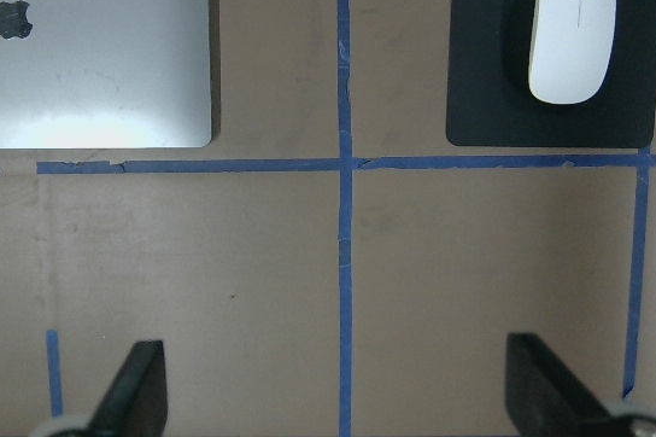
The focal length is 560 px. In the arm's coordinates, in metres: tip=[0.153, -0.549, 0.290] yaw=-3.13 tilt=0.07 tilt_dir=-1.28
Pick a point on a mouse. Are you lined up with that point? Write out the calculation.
Mouse: pixel (573, 19)
Where the gripper would land: (313, 202)
Gap right in the picture ≈ 0.191 m
Gap up in the picture ≈ 0.134 m
Picture right, in the arm's axes = (cos(yaw), sin(yaw)) = (cos(-3.13), sin(-3.13)) = (-1.000, -0.012)
Picture up, in the arm's axes = (-sin(yaw), cos(yaw)) = (0.012, -1.000)
Move = gap right × picture right + gap up × picture up = 0.191 × (-1.000, -0.012) + 0.134 × (0.012, -1.000) = (-0.189, -0.136) m
Goal = tip + move = (0.153, -0.549) + (-0.189, -0.136) = (-0.036, -0.685) m
Length of the move = √((-0.189)² + (-0.136)²) = 0.233 m
Lined up (within 0.02 m)? 0.233 ≥ 0.02, so no
